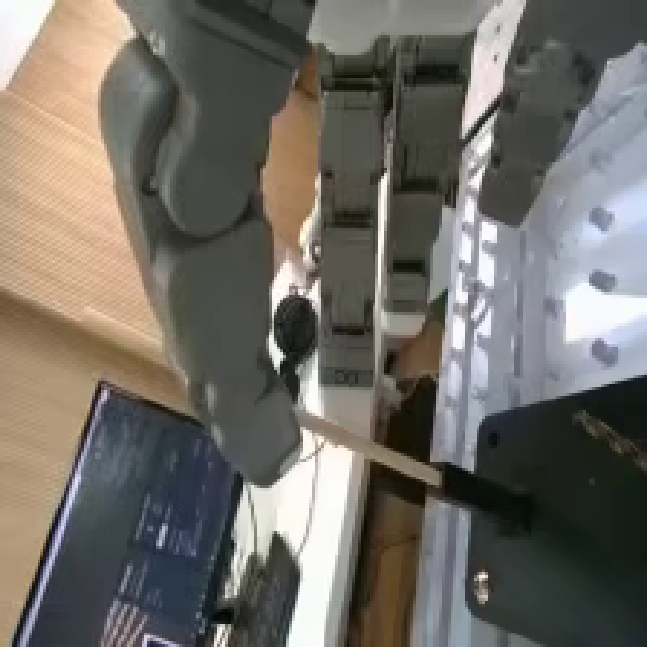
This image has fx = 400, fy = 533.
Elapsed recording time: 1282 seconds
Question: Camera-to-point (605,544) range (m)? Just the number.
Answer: 0.13

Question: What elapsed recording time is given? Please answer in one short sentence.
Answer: The elapsed recording time is 1282 seconds.

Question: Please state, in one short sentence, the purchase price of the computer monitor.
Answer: The purchase price of the monitor cannot be determined from the photo.

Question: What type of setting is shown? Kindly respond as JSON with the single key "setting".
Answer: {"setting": "indoor workspace"}

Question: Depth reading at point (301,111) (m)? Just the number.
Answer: 3.32

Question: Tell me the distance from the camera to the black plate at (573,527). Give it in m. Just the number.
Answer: 0.14

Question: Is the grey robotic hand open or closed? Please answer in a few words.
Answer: It appears open.

